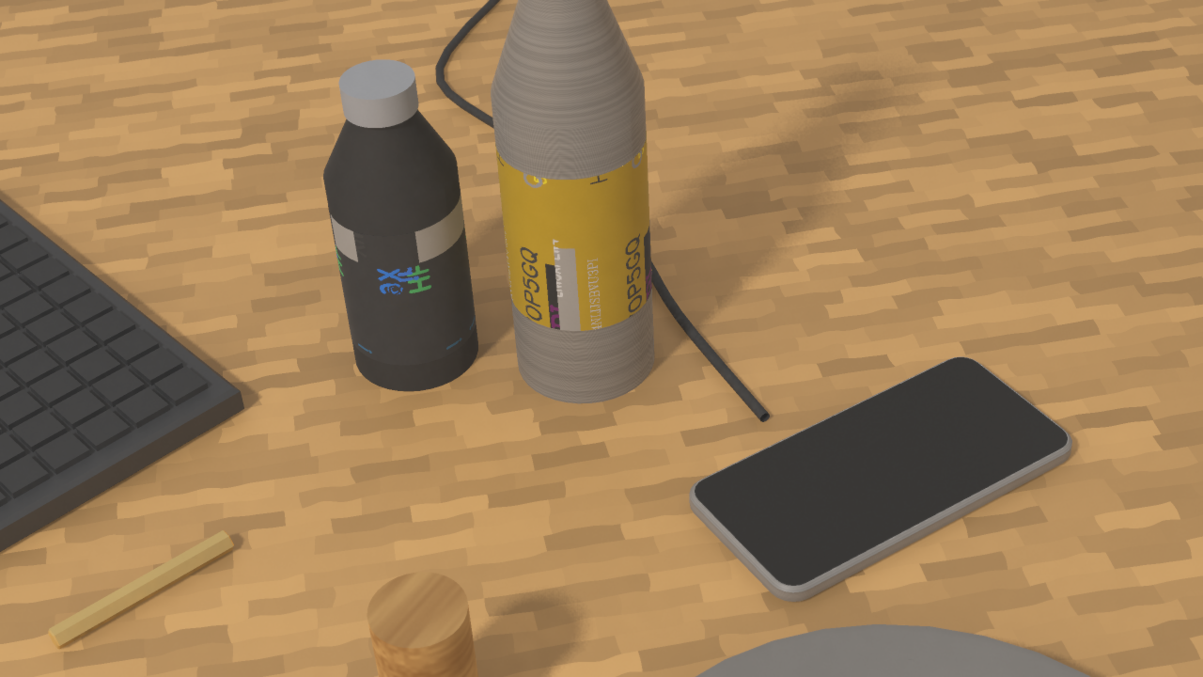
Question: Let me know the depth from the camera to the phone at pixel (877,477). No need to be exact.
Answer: 0.71 m

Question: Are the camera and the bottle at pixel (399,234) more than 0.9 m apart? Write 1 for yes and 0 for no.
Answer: 0

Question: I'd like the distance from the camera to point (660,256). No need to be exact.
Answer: 0.84 m

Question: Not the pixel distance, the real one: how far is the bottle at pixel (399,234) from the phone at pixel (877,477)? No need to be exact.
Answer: 0.21 m

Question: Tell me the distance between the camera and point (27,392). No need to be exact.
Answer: 0.76 m

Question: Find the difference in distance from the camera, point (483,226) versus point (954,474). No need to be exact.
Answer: 0.16 m

